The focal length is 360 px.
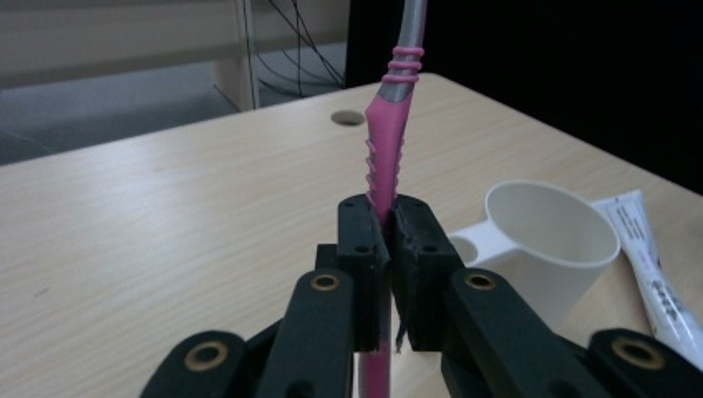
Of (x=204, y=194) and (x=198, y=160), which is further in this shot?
(x=198, y=160)

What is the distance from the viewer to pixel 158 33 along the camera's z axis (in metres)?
1.340

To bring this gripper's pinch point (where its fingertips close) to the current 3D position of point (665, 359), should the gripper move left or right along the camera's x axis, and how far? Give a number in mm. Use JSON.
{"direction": "right", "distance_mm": 37}

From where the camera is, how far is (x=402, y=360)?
23.7 centimetres

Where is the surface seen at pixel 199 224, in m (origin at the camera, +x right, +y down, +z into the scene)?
(-0.136, 0.023, 0.320)

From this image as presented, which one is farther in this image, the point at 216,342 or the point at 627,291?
the point at 627,291

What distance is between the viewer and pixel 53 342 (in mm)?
228

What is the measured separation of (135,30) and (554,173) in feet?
4.807

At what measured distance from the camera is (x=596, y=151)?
0.484m

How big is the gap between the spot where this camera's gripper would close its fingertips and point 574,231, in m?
0.182

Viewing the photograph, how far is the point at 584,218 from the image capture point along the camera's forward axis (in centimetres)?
22.8

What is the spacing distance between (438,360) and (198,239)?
0.213 m

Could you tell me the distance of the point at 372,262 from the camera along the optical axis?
0.075 meters

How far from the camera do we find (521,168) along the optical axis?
43.5cm

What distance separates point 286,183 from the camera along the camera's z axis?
378mm

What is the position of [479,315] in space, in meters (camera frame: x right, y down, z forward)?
(0.022, 0.020, 0.061)

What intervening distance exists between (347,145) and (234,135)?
141mm

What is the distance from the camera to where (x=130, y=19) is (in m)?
1.267

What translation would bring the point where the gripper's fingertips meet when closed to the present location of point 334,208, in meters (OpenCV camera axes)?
(-0.027, 0.001, 0.241)

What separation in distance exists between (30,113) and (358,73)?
60.14 inches

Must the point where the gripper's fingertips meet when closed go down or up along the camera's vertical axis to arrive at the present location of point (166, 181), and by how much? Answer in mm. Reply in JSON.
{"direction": "up", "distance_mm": 26}

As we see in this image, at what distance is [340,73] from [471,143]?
155.1 centimetres

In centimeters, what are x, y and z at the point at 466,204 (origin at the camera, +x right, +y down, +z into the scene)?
(11.9, 0.6, 37.2)

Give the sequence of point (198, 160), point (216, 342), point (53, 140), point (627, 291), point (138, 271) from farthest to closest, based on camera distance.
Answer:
1. point (53, 140)
2. point (198, 160)
3. point (627, 291)
4. point (138, 271)
5. point (216, 342)

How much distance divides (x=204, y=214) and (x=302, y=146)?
0.153 meters

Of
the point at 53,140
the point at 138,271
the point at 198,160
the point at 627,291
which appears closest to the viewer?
the point at 138,271

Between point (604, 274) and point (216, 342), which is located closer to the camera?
point (216, 342)
